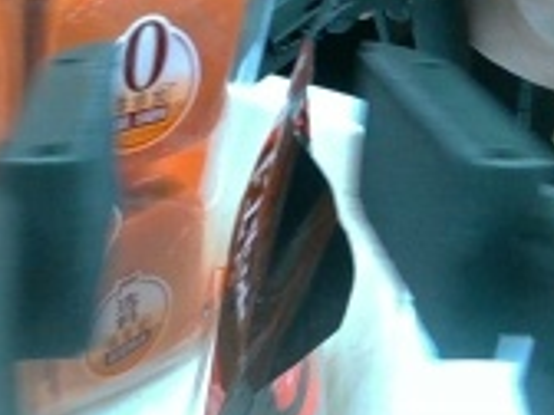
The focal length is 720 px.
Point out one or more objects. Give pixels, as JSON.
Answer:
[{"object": "small dark-red packet", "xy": [288, 248]}]

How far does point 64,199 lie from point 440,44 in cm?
27.6

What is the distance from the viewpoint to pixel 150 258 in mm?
209

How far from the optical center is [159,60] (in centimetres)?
17.4

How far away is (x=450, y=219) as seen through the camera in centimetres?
9.0

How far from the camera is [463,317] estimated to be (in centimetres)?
9.3

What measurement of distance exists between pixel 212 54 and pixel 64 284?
0.372ft

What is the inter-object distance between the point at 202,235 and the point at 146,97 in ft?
0.204

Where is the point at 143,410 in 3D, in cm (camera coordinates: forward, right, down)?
(23.7, -4.4, 6.6)

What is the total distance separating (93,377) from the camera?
8.49 inches

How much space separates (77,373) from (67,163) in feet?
0.476

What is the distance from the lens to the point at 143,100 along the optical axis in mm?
177

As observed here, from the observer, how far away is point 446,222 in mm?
91

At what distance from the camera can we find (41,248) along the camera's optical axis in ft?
0.270

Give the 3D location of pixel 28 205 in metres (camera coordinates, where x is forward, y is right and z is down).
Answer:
(0.080, -0.029, 0.000)
